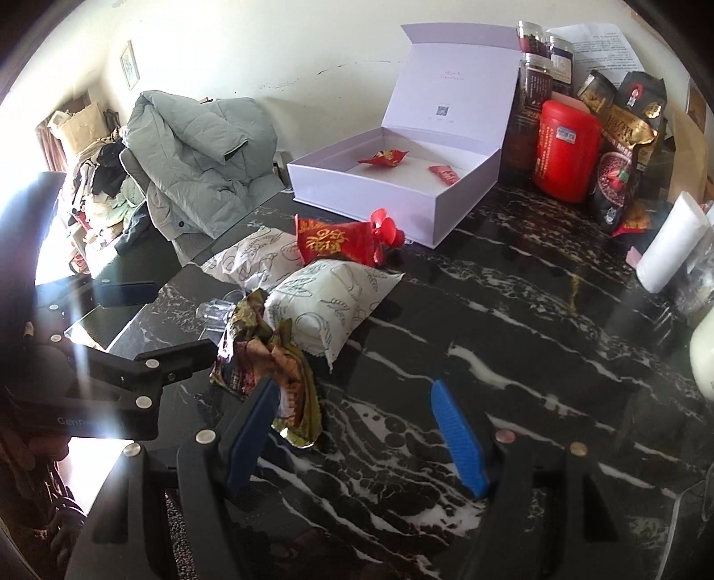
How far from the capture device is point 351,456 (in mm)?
153

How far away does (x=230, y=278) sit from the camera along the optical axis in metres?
0.244

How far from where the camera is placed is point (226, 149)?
0.639 metres

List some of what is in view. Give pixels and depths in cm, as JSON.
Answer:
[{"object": "black marble table", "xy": [513, 312], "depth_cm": 20.4}]

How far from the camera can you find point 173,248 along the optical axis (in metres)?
0.775

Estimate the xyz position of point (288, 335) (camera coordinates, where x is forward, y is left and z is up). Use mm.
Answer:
(164, 40, -16)

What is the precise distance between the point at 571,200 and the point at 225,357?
487 mm

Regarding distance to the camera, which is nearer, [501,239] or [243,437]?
[243,437]

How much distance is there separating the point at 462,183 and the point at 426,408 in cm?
22.6

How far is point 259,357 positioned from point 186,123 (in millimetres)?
857

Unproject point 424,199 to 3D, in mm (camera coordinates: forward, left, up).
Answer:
(234, -64, 101)

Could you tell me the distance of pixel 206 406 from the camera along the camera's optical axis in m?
0.185

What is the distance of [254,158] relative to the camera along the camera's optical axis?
0.778 meters

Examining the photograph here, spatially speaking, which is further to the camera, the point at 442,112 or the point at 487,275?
the point at 442,112

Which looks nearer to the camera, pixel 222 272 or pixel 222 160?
pixel 222 272

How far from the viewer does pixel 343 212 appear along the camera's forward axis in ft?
1.062

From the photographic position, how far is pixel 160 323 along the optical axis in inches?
9.88

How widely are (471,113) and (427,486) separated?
48.1cm
